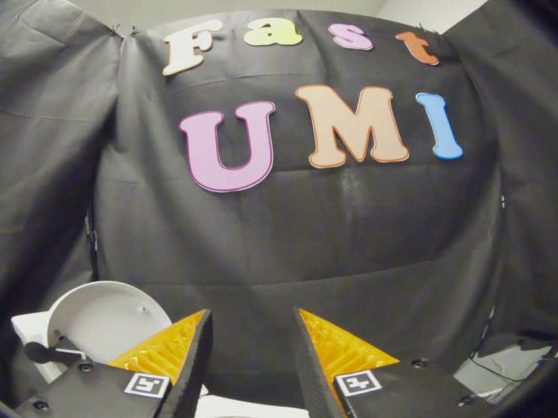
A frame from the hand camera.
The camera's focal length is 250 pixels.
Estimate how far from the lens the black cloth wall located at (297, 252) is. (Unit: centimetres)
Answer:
Maybe 70 cm.
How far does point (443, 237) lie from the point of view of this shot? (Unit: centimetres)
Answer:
Roughly 70 cm from the viewpoint.
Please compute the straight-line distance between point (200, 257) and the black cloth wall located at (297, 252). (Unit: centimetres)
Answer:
Straight line: 28 cm.
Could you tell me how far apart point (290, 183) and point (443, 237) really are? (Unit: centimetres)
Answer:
About 55 cm.
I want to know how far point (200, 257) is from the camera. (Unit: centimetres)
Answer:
70 cm from the camera.
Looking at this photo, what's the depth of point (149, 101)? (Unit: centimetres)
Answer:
About 75 cm.
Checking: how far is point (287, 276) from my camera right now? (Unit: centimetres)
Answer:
69 cm.
